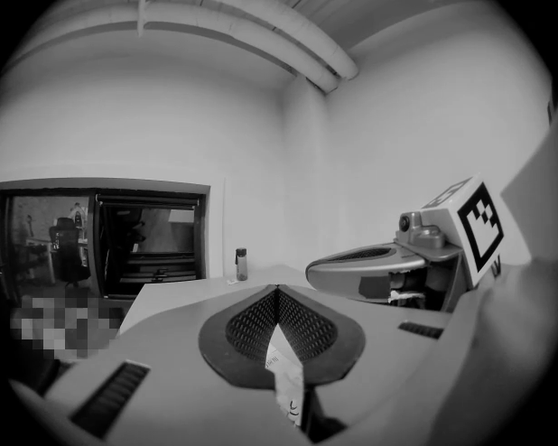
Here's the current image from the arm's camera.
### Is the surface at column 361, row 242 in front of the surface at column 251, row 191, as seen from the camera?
Yes.

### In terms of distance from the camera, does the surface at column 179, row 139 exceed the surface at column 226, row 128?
No.

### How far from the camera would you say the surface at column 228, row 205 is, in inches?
35.7 in.

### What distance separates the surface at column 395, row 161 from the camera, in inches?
24.5 in.

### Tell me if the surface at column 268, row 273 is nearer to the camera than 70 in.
Yes.

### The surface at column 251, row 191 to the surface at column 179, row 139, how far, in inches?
25.1 in.

